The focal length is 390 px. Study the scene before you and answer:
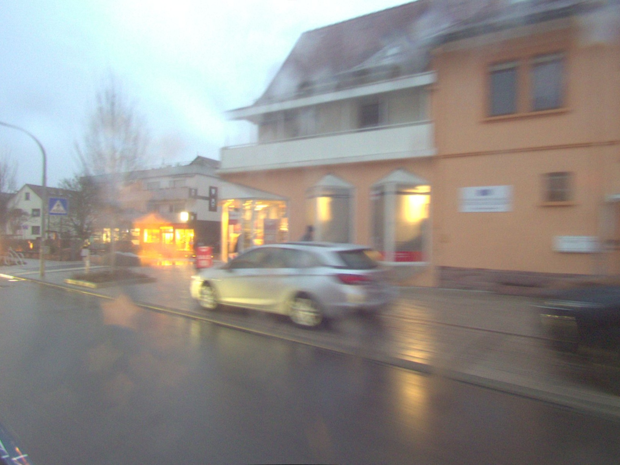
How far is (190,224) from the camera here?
4487cm

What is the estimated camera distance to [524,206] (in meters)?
10.6

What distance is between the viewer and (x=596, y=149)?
32.4 feet

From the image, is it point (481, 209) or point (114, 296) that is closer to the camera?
point (114, 296)

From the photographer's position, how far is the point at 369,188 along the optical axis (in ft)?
41.3

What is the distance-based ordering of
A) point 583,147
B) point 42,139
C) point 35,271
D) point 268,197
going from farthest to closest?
1. point 35,271
2. point 42,139
3. point 268,197
4. point 583,147

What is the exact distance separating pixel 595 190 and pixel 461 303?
429cm

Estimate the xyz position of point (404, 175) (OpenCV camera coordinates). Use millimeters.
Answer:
(2806, -1659, 11659)

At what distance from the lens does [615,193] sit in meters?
9.11

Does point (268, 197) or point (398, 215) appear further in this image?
point (268, 197)

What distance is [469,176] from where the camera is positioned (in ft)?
36.7

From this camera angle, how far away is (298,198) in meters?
13.8

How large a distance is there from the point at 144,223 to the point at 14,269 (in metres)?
29.1

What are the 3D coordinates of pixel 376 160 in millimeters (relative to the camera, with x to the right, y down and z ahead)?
(2111, -2243, 12447)

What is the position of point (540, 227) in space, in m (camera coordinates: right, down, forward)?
(6.04, -0.12, 10.39)

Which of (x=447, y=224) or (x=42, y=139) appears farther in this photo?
(x=42, y=139)

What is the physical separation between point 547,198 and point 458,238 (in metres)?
2.39

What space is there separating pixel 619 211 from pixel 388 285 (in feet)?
21.8

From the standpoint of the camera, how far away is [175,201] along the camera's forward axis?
45.8 m

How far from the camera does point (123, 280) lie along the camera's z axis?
12537 millimetres

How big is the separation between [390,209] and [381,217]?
128cm

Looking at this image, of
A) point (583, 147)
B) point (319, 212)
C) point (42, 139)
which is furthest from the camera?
point (42, 139)

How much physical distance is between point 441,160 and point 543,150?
8.31ft
